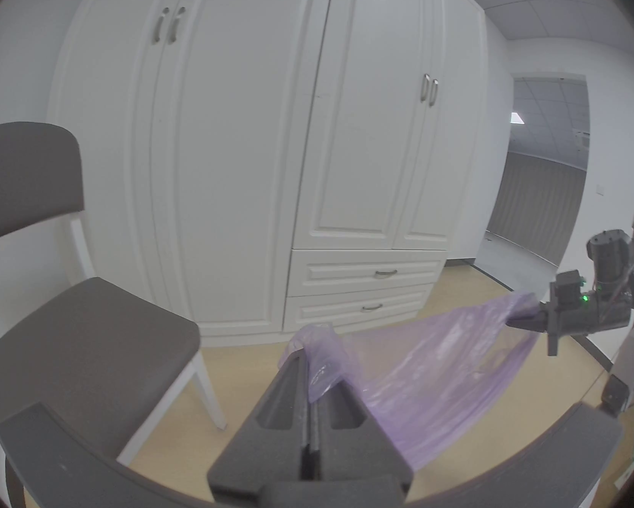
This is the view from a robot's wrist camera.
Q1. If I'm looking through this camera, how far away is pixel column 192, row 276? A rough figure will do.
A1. 21 in

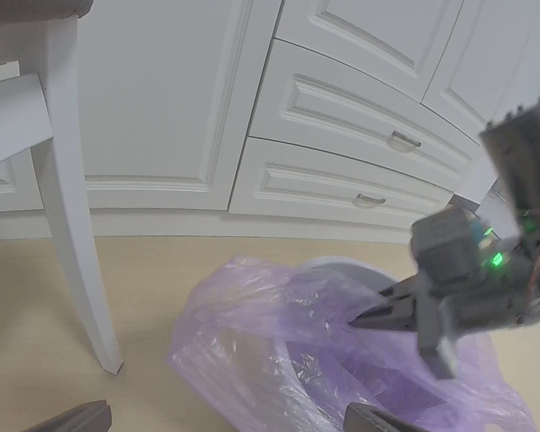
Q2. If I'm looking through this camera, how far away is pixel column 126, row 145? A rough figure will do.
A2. 17 in

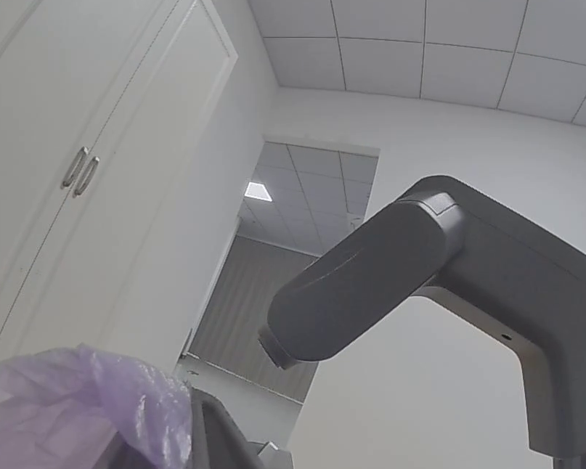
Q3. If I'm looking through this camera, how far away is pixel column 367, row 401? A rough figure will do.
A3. 90 in

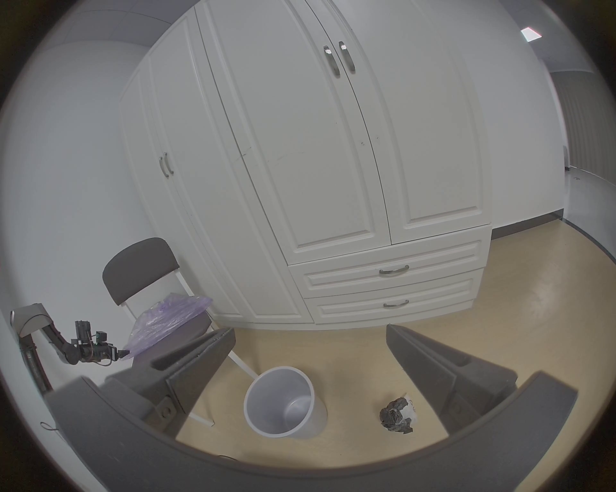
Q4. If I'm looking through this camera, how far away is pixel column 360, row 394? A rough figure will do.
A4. 19 in

